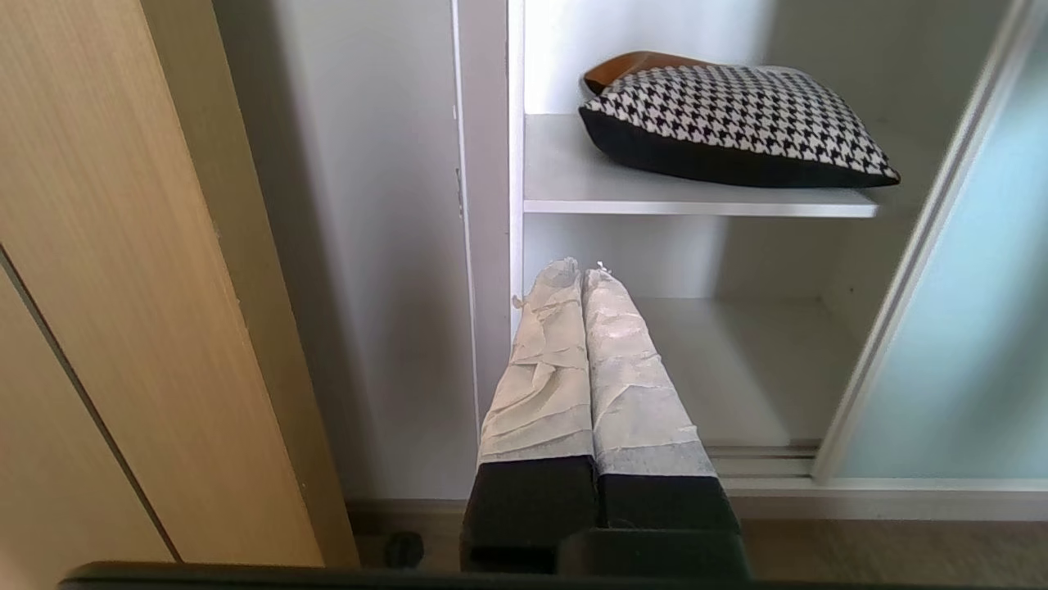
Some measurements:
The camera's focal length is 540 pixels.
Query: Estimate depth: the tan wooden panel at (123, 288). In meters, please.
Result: 0.304
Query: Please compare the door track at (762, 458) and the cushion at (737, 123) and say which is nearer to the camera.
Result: cushion
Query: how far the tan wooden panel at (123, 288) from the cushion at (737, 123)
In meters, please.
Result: 0.690
